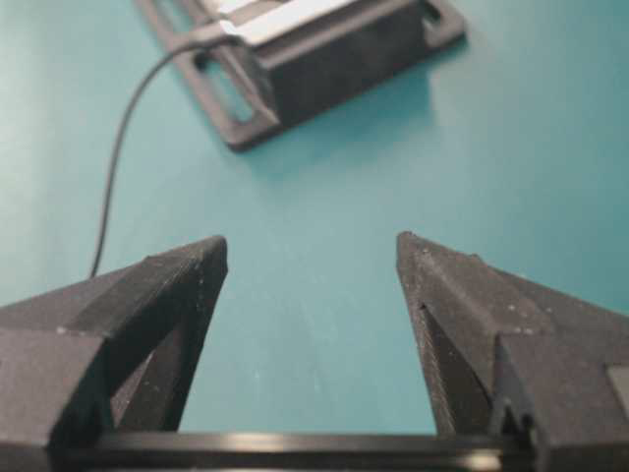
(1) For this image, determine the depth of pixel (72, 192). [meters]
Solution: 0.376 meters.
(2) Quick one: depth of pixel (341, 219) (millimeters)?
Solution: 341 millimeters.
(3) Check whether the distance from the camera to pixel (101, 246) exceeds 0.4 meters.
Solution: No.
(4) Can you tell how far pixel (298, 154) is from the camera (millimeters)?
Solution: 372 millimeters.
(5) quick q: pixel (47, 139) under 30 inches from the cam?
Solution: Yes.
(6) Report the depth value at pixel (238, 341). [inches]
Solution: 12.0 inches.
